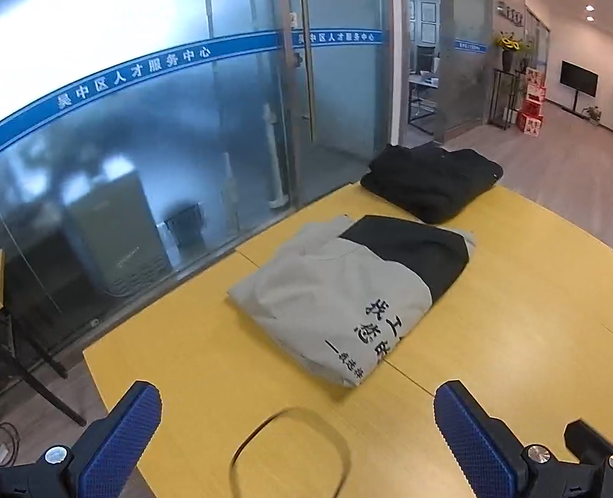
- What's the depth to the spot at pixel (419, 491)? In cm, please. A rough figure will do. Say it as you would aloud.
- thirty-two centimetres
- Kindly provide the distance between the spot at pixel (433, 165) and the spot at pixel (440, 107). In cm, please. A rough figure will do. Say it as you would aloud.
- two hundred sixty-nine centimetres
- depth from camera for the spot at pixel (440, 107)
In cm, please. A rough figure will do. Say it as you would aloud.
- two hundred ninety-eight centimetres
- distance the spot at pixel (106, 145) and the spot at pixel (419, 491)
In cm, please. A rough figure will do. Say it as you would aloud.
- one hundred forty-five centimetres
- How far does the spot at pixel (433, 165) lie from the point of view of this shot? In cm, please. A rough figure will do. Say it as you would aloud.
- eighty-two centimetres
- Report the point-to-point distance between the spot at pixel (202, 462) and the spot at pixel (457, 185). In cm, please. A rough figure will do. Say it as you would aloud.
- eighty centimetres
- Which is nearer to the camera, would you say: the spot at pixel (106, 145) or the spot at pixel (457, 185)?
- the spot at pixel (457, 185)
